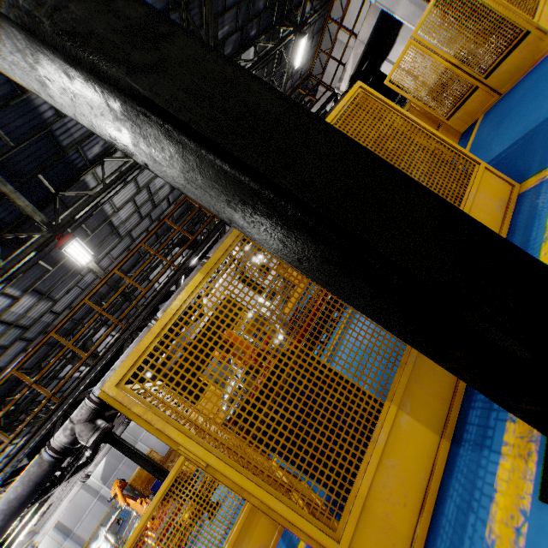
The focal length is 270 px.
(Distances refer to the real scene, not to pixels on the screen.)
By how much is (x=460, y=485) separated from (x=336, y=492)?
33.0 inches

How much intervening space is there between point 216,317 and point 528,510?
68.1 ft

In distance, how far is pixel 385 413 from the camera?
2.01 m

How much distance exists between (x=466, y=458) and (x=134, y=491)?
1636cm

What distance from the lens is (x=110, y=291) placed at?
49.9 ft

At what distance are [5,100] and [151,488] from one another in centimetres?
1485

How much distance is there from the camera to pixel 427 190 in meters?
1.05

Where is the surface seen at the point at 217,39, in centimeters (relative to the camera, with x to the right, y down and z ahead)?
(-229, -941, 1101)

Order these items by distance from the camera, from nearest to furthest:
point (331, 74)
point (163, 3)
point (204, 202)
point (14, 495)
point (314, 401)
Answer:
point (204, 202) < point (314, 401) < point (14, 495) < point (163, 3) < point (331, 74)

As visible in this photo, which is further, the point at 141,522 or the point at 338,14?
the point at 338,14

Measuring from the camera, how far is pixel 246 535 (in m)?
3.19

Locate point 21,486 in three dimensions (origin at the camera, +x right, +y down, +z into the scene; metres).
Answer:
(-4.68, 3.95, 5.08)

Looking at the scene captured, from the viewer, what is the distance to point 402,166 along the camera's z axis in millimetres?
2938

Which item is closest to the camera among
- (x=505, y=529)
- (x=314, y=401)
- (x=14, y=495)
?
(x=505, y=529)

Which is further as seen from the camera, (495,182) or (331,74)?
(331,74)

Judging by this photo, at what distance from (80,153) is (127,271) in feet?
27.0

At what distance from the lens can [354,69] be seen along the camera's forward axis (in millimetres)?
10727

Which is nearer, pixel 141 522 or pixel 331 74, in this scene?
pixel 141 522

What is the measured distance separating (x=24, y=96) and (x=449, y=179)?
9.15 meters

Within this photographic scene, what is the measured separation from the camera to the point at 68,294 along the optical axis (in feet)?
40.7

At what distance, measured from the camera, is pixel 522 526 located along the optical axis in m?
1.39

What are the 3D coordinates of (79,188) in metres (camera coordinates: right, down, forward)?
(-6.76, -2.96, 9.51)

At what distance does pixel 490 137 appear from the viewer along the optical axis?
16.0 feet
